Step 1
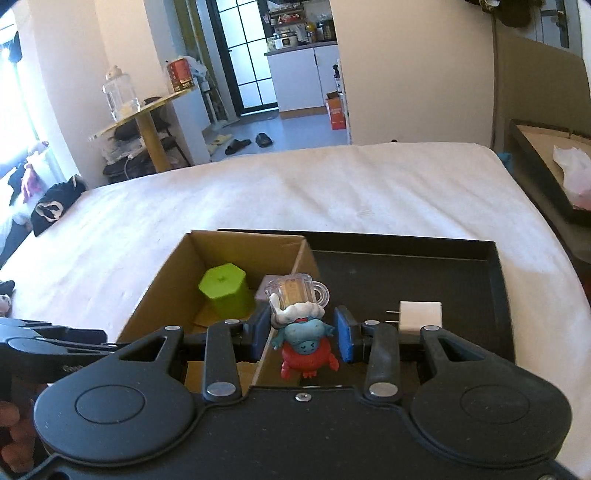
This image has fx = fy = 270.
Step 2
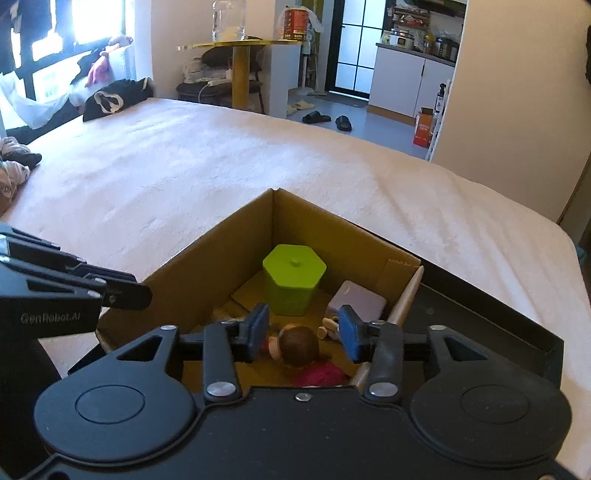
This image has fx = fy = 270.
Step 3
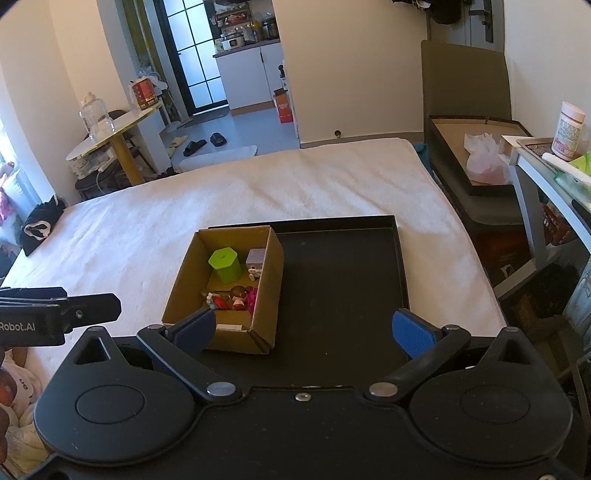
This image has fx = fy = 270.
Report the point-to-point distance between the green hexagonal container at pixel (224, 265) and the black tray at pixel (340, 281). around 21.4 cm
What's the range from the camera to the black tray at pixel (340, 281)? around 49.8 cm
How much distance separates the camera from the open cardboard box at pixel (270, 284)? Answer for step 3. around 43.5 cm
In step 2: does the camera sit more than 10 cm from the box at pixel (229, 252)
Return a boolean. true
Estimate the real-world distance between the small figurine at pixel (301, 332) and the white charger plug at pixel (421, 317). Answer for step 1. around 19.5 cm
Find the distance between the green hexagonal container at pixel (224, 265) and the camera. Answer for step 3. around 49.1 cm
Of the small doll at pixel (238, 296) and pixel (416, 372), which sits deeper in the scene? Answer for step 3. the small doll at pixel (238, 296)
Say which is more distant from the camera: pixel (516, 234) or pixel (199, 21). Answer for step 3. pixel (199, 21)
